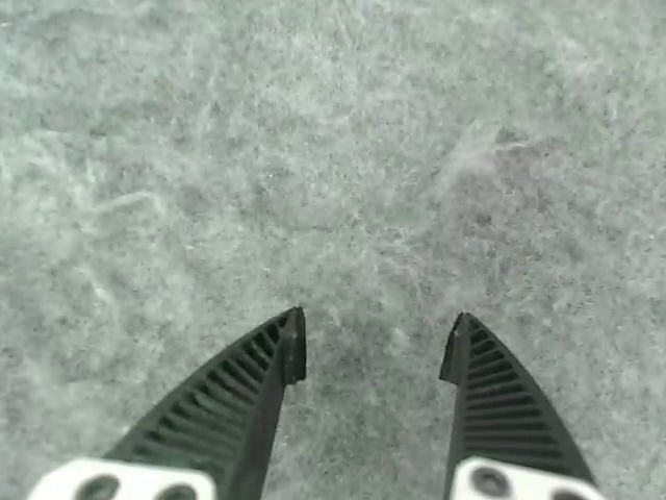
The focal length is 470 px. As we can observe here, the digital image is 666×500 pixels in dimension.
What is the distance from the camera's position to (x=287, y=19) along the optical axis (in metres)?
0.151

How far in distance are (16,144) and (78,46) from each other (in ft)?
0.113

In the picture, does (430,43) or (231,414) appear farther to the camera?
(430,43)

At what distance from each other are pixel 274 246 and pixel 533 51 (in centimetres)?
10.8

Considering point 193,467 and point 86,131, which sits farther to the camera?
point 86,131

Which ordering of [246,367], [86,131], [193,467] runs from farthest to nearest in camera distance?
1. [86,131]
2. [246,367]
3. [193,467]

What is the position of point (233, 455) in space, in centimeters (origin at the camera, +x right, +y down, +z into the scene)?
(-1.6, 3.5, 8.0)

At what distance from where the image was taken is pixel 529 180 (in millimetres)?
153

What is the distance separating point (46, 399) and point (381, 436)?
9.3cm

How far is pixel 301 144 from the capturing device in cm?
14.6

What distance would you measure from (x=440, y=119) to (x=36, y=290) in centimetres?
13.0

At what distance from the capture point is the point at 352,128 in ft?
0.486

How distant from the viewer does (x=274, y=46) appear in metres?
0.149

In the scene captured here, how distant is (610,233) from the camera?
0.504ft

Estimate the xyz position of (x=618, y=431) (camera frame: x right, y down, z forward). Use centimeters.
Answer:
(8.9, 5.7, 14.5)

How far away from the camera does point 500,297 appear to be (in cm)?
14.7

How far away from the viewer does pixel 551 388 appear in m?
0.145

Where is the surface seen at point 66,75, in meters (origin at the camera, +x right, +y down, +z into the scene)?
(-0.077, -0.050, 0.140)

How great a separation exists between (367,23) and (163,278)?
0.337 ft

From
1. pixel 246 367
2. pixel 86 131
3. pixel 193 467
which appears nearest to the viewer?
pixel 193 467

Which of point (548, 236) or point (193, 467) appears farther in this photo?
point (548, 236)

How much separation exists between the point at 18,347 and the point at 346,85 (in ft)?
0.397

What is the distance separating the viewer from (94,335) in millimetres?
131
